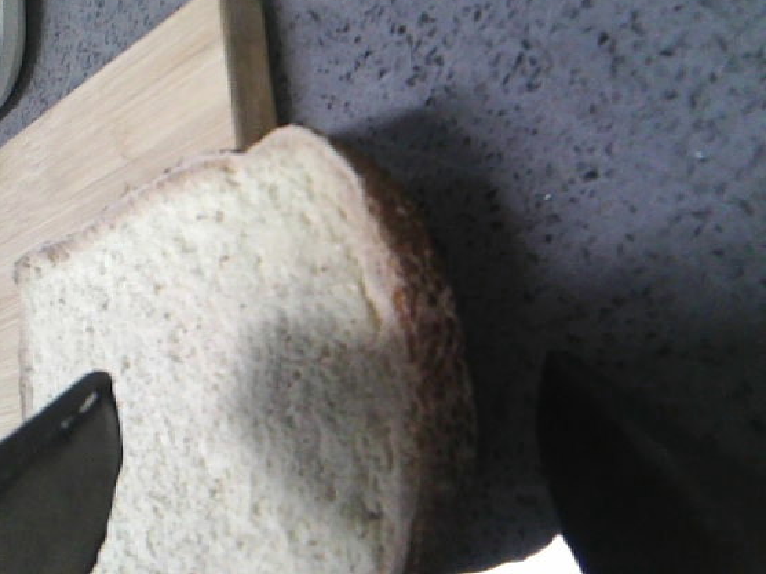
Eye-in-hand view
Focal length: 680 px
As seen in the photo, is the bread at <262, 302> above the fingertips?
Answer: Yes
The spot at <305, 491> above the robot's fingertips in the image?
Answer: No
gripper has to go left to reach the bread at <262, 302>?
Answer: Yes
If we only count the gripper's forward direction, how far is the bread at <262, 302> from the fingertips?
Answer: 2.7 cm
